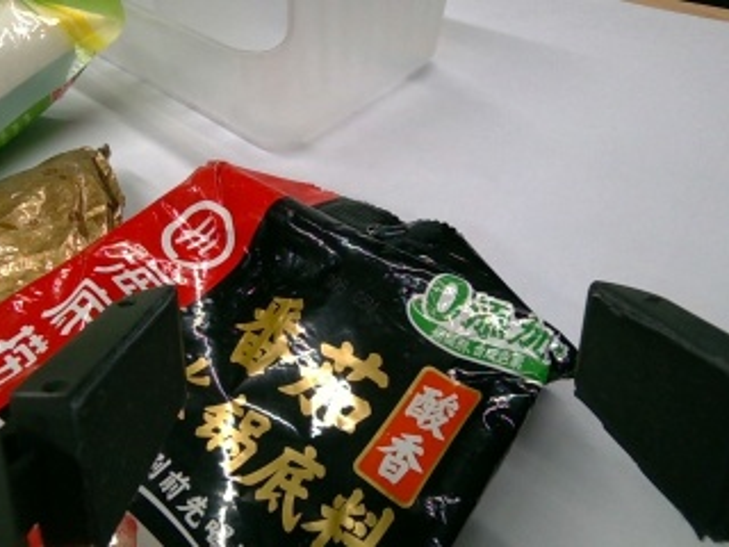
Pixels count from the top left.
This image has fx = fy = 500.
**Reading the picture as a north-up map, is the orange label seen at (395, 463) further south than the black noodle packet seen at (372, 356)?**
yes

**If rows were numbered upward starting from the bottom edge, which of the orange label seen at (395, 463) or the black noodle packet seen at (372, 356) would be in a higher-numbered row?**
the black noodle packet

